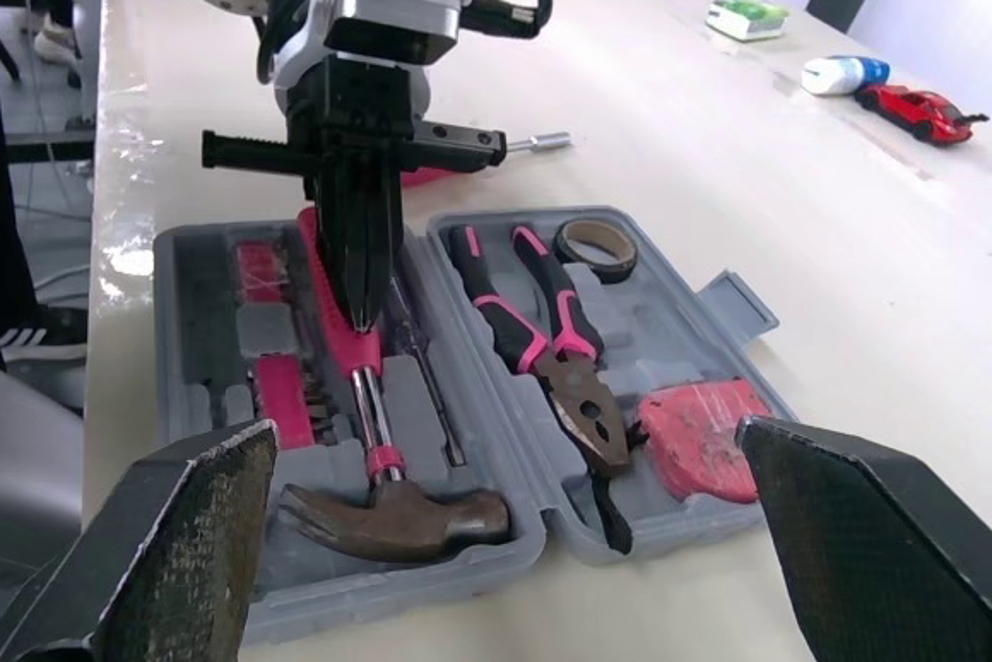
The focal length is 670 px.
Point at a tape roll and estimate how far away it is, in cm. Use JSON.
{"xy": [596, 245], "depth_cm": 35.3}
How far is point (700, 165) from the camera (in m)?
0.455
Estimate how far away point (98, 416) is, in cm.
25.3
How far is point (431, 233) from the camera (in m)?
0.329
